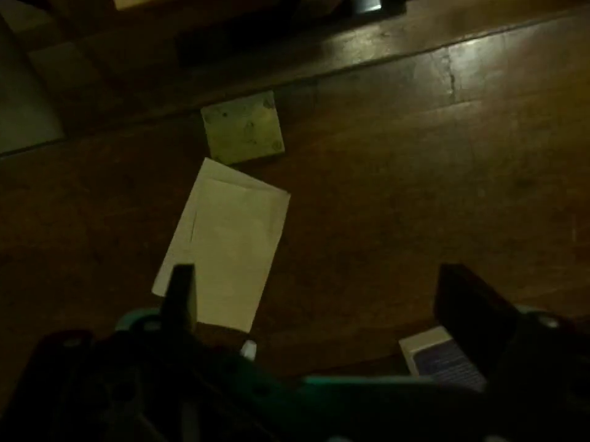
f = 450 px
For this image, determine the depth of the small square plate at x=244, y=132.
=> 46.4 cm, roughly.
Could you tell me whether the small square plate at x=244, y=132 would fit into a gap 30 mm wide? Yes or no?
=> No.
